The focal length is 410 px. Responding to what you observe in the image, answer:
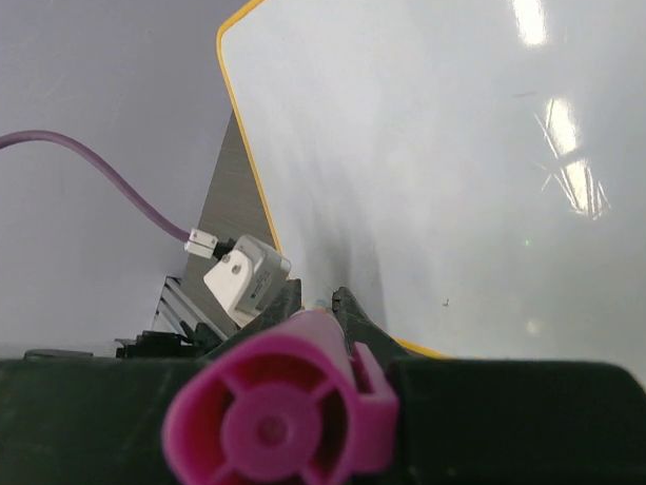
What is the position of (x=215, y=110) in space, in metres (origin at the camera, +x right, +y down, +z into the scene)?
(-0.206, -0.254, 0.793)

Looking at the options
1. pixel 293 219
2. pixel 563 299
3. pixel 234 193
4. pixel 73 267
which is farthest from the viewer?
pixel 73 267

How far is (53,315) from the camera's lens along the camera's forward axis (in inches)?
28.65

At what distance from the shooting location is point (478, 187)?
0.24 m

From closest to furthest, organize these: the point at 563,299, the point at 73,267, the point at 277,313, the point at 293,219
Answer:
the point at 277,313 < the point at 563,299 < the point at 293,219 < the point at 73,267

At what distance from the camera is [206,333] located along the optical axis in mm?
627

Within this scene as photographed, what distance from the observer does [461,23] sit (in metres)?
0.21

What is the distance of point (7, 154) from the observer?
2.084ft

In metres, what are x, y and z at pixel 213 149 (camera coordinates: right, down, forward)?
(-0.215, -0.183, 0.809)

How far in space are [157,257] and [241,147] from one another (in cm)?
29.2

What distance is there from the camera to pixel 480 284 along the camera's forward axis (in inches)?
10.14

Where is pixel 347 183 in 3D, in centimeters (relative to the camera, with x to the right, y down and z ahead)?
(1.8, -4.3, 30.6)

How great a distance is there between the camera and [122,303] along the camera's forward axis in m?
0.79

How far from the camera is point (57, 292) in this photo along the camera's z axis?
0.72 m

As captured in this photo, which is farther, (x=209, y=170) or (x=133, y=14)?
(x=209, y=170)

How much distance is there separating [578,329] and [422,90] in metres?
0.16

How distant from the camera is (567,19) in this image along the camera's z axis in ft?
0.59

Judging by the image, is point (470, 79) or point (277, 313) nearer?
point (277, 313)

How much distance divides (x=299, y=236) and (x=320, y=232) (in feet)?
0.12

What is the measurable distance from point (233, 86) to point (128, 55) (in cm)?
45.6

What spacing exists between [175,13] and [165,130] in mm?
200

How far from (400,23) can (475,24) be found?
4.6cm

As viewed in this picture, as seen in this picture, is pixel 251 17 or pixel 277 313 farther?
pixel 251 17
